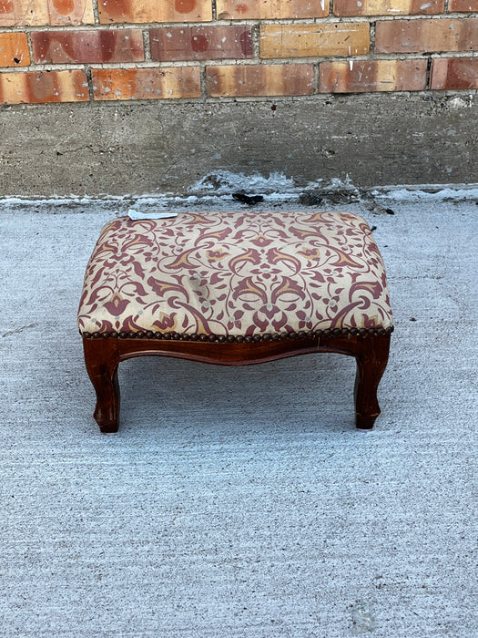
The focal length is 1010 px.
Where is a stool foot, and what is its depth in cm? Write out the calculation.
Location: (370, 378)
Edges: (362, 428), (376, 336)
Span in pixels = √((376 − 362)² + (428 − 336)²) = 93 px
Physical span ≈ 12.4 cm
Distance from the camera = focal length × physical span ÷ span in pixels = 1010 × 12.4 ÷ 93 = 134.7 cm
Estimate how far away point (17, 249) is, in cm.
194.0
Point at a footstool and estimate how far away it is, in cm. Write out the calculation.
Location: (234, 296)
Edges: (81, 299), (387, 293)
Span in pixels = √((387 − 81)² + (299 − 293)²) = 306 px
Physical span ≈ 39.9 cm
Distance from the camera = focal length × physical span ÷ span in pixels = 1010 × 39.9 ÷ 306 = 131.7 cm
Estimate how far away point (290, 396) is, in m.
1.463
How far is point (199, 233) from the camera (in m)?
1.409
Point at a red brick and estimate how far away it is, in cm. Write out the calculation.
Location: (87, 46)
Edges: (33, 47), (142, 46)
Span in pixels = √((142 − 33)² + (47 − 46)²) = 109 px
Physical span ≈ 21.7 cm
Distance from the camera = focal length × physical span ÷ span in pixels = 1010 × 21.7 ÷ 109 = 201.1 cm
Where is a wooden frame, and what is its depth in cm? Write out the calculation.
Location: (233, 354)
Edges: (86, 362), (386, 359)
Span in pixels = √((386 − 86)² + (362 − 359)²) = 300 px
Physical span ≈ 39.2 cm
Distance from the camera = focal length × physical span ÷ span in pixels = 1010 × 39.2 ÷ 300 = 132.0 cm
